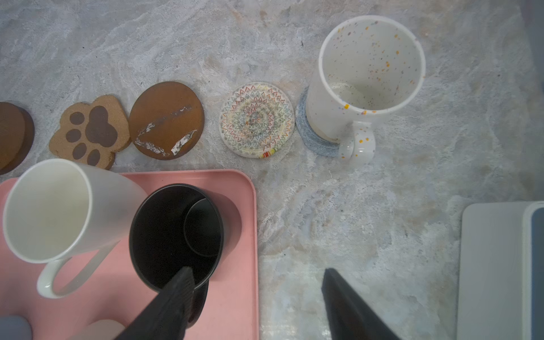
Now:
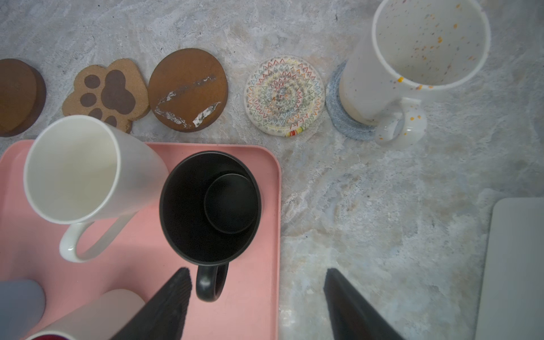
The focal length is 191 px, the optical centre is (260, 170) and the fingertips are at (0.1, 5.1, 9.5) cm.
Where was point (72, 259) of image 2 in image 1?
[50, 296]
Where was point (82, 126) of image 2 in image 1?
[56, 169]
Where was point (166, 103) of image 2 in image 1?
[146, 134]
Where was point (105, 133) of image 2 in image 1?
[78, 173]
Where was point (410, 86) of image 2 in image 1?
[356, 112]
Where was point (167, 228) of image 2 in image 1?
[136, 260]
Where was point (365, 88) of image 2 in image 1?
[322, 112]
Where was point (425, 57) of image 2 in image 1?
[379, 78]
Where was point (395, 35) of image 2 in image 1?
[350, 60]
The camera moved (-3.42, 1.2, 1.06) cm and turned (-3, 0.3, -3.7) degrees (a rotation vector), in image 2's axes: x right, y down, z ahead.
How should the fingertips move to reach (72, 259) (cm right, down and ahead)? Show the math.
Same point in image 1: (50, 296)
Lens distortion: small
Without the rotation = (50, 296) rotated by (3, -0.3, 3.7) degrees = (47, 269)
Disparity in x = 47 - 72 = -25 px
Pixels from centre = 47 - 260 = -213 px
Depth = (focal length * move right - pixels from centre * move ahead) / disparity = (191 * (-3.42) - (-213) * 1.06) / (-25) = (-653.22 - (-225.78)) / (-25) = -427.44 / (-25) = 17.1 cm
Right of the camera ~ -16.8 cm
Down from the camera ~ 7.5 cm
Offset = (right, down, depth) - fingertips = (-16.8, 7.5, 17.1) - (0.1, 5.1, 9.5) = (-16.9, 2.4, 7.6) cm
Is that point where the fingertips would close? no
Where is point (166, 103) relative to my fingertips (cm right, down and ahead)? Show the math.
Same point in image 1: (146, 134)
Lens distortion: small
Without the rotation = (146, 134) rotated by (3, -0.3, 3.7) degrees = (146, 116)
Disparity in x = 146 - 166 = -20 px
Pixels from centre = 146 - 260 = -114 px
Depth = (focal length * move right - pixels from centre * move ahead) / disparity = (191 * (-3.42) - (-114) * 1.06) / (-20) = (-653.22 - (-120.84)) / (-20) = -532.38 / (-20) = 26.6 cm
Right of the camera ~ -13.0 cm
Down from the camera ~ -8.6 cm
Offset = (right, down, depth) - fingertips = (-13.0, -8.6, 26.6) - (0.1, 5.1, 9.5) = (-13.1, -13.7, 17.1) cm
Is that point where the fingertips would close? no
